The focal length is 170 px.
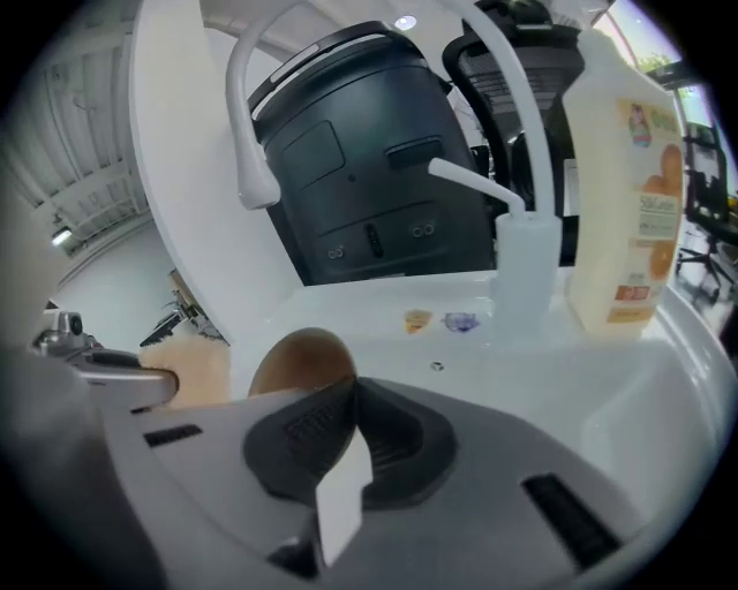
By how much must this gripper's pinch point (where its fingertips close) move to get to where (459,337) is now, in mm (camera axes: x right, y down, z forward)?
(117, -6, 68)

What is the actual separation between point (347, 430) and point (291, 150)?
1.790 ft

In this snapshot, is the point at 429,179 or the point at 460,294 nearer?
the point at 460,294

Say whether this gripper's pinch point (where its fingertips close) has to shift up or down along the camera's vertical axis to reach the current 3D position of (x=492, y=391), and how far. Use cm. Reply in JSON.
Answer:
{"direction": "down", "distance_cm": 6.0}

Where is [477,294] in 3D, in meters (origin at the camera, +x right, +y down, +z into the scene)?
(0.151, 0.000, 0.198)

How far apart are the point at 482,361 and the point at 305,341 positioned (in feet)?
0.589

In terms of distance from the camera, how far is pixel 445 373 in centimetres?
18.5

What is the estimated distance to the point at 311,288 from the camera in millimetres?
401

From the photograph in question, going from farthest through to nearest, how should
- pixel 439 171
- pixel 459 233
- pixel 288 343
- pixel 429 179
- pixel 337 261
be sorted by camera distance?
pixel 337 261 → pixel 459 233 → pixel 429 179 → pixel 288 343 → pixel 439 171

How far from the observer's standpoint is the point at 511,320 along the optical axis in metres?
0.138

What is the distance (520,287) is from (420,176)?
0.301 metres

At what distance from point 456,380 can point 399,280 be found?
0.166 meters

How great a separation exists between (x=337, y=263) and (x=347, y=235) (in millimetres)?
89

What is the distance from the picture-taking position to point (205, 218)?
0.279 meters

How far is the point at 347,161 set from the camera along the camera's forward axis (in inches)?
12.92

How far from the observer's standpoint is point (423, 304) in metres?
0.236

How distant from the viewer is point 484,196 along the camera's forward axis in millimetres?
328

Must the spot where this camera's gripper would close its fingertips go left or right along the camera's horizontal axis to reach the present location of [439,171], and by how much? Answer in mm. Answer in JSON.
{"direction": "right", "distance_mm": 61}

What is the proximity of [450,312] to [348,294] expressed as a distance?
182 millimetres

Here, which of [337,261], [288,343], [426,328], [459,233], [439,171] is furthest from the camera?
[337,261]

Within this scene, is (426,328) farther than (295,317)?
No

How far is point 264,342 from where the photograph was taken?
309 millimetres

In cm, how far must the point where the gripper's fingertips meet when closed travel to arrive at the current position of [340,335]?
15.4

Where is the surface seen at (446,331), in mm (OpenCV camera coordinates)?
(101, 43, 188)

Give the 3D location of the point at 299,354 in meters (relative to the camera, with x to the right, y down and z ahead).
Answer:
(-0.053, 0.053, 0.143)

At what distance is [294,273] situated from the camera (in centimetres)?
47.2

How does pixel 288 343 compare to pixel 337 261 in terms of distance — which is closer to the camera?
pixel 288 343
